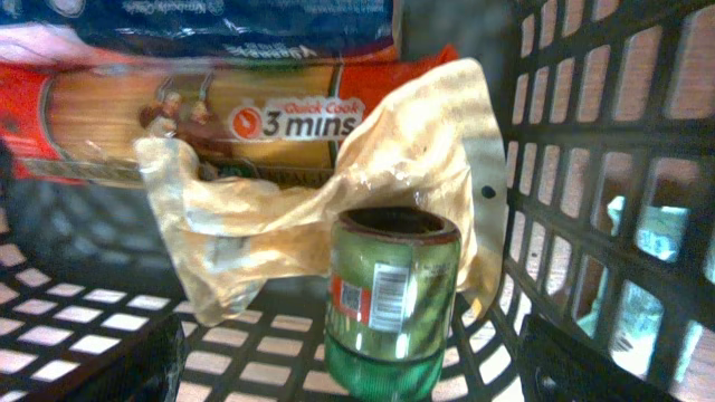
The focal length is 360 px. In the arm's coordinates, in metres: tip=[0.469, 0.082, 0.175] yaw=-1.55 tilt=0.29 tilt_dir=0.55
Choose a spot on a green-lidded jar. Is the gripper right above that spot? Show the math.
Green-lidded jar: pixel (396, 243)
Spot straight below the gripper: (377, 251)
Gap right in the picture ≈ 0.007 m
Gap up in the picture ≈ 0.003 m
Picture right, in the arm's axes = (cos(yaw), sin(yaw)) = (cos(-1.55), sin(-1.55)) = (0.021, -1.000)
Picture up, in the arm's axes = (-sin(yaw), cos(yaw)) = (1.000, 0.021)
Move = gap right · picture right + gap up · picture up = 0.007 · (0.021, -1.000) + 0.003 · (1.000, 0.021) = (0.003, -0.007) m
New position = tip + move = (0.469, 0.082) + (0.003, -0.007) = (0.472, 0.075) m
Length of the move = √(0.003² + (-0.007)²) = 0.008 m
Lined up (within 0.02 m)? 0.008 < 0.02, so yes
